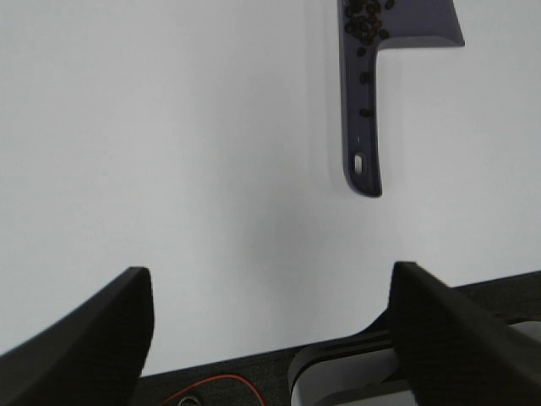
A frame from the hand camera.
1. Give the distance from the end effector fingertips to the dustpan seen at (363, 102). Roughly is fine. Write numbers in words.
Two hundred ninety-seven millimetres
